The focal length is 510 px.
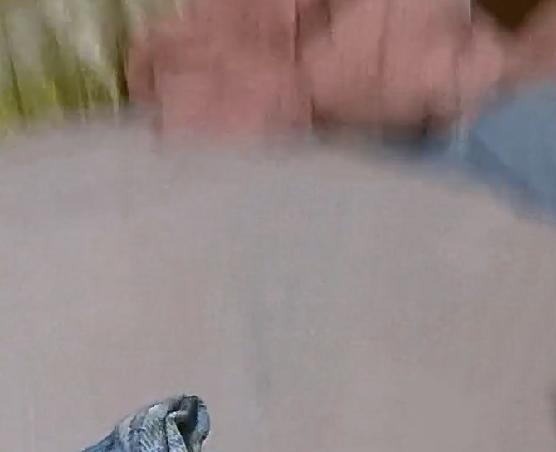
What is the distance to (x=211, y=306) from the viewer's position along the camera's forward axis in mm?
333

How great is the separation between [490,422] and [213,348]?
0.526 feet

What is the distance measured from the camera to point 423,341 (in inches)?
11.57

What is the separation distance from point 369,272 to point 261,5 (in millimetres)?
643

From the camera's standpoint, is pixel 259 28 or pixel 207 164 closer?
pixel 207 164

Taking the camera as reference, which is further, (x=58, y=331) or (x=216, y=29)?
(x=216, y=29)

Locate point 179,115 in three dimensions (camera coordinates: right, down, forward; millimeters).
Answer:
(-164, -199, 885)

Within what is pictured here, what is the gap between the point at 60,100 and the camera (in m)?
1.080

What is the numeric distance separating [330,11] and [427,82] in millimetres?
242

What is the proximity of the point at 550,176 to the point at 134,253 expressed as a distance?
438 mm

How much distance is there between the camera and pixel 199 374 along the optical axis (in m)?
0.264

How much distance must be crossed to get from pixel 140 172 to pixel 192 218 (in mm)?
200

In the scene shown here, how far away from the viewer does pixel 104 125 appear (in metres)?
1.008

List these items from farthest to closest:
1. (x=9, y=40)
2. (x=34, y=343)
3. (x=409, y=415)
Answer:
(x=9, y=40) → (x=34, y=343) → (x=409, y=415)

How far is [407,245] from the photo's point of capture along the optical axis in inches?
16.68

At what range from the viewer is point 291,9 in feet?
2.627

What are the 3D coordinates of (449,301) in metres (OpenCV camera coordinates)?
(0.120, 0.045, 0.341)

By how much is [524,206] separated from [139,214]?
410 millimetres

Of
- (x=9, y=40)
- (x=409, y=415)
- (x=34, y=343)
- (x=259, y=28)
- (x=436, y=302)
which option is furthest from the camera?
(x=9, y=40)

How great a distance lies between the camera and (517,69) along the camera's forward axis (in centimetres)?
69.4

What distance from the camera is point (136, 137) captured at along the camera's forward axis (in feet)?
2.868

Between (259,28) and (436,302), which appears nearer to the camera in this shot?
(436,302)

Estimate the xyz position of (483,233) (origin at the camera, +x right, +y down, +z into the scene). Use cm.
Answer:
(19.2, -0.3, 45.3)
